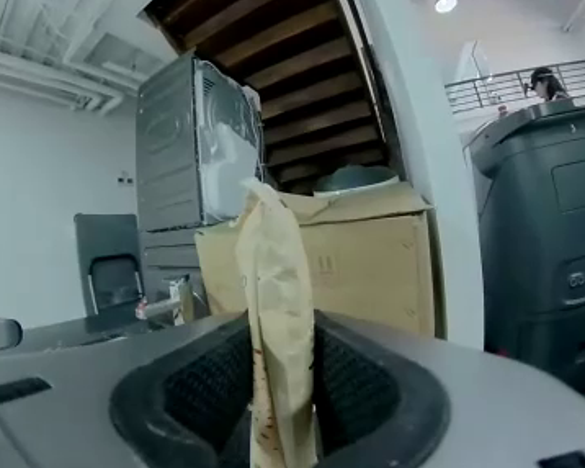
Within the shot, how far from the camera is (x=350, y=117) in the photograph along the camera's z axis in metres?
1.932

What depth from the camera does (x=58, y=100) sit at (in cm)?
161.3

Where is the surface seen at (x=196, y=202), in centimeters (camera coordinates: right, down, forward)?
(-39.2, -12.4, 96.5)

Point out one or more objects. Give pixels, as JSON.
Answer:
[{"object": "tan paper wrapper", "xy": [281, 293]}]

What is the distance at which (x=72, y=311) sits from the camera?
1810 millimetres

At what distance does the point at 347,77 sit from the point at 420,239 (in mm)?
1789

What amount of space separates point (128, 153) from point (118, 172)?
0.921 feet

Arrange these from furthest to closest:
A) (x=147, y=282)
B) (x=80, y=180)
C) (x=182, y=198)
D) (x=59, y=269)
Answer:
(x=80, y=180) > (x=59, y=269) > (x=147, y=282) > (x=182, y=198)

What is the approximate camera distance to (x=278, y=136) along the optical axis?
7.401 feet

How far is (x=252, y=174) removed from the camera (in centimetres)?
121.4

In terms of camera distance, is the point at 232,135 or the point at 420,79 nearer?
the point at 420,79

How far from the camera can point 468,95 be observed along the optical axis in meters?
4.446

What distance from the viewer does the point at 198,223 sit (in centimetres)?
97.2

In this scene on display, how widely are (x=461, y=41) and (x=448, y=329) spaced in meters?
6.054

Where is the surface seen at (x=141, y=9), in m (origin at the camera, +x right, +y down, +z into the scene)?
(-1.029, -1.476, 1.072)

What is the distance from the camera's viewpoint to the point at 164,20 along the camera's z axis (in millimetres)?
1264

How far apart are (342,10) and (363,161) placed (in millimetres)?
1457

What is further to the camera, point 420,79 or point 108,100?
point 108,100
